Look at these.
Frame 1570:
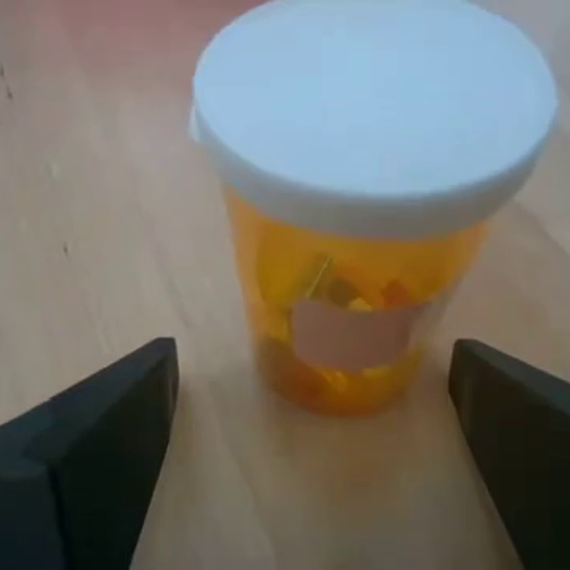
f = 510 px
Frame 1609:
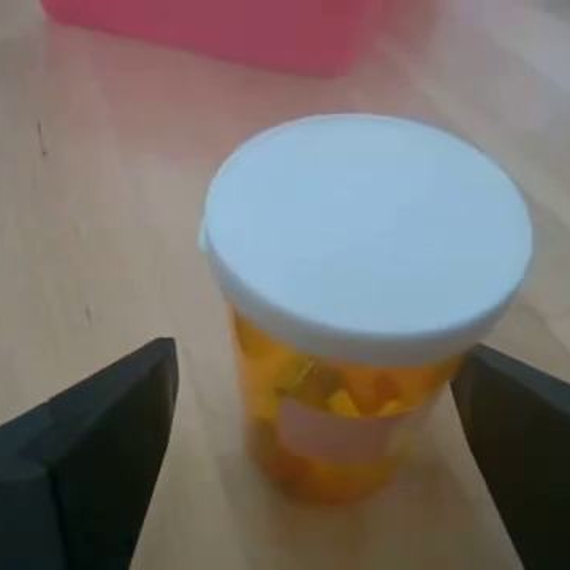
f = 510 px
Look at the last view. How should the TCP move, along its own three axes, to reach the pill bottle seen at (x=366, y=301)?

0.1 cm to the right; 3.2 cm up; 3.8 cm back

